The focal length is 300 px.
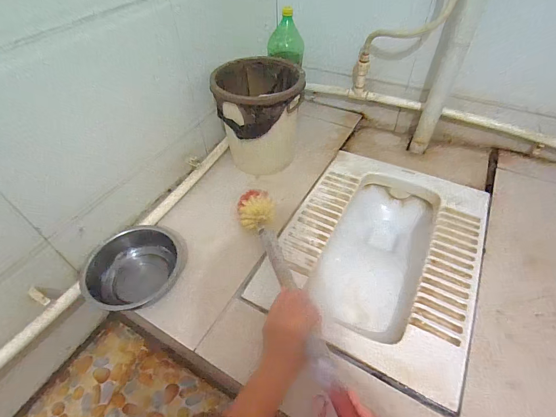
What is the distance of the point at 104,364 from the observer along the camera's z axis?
0.712 metres

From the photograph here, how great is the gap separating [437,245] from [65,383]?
0.895 meters

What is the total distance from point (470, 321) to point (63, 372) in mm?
867

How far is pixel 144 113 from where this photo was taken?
2.236 feet

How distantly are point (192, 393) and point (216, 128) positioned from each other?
2.191ft

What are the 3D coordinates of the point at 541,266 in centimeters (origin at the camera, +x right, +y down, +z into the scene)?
(51.7, 11.3, 59.7)

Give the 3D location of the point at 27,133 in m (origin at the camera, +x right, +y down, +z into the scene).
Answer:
(-0.423, -0.127, 0.512)

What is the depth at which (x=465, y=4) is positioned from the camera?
69.1cm

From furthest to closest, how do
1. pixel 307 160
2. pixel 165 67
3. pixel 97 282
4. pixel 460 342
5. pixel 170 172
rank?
pixel 307 160
pixel 170 172
pixel 165 67
pixel 97 282
pixel 460 342

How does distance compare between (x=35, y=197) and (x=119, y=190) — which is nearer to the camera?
(x=35, y=197)

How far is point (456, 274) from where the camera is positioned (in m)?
0.630

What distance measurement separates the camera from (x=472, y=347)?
52.7 cm

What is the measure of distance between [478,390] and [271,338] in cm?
34.2

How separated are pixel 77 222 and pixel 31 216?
8.9cm

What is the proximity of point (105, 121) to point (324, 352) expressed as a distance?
0.604 meters

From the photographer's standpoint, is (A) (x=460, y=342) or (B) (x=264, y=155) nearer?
(A) (x=460, y=342)

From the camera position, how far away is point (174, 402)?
2.162 feet

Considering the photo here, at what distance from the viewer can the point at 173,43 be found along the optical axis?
26.09 inches

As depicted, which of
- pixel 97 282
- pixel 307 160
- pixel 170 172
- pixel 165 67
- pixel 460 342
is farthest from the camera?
pixel 307 160

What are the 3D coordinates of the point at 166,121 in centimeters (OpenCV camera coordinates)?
(-26.6, -20.9, 72.6)

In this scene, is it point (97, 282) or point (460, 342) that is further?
point (97, 282)

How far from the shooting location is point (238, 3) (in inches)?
31.20

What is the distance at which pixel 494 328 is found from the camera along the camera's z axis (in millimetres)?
546
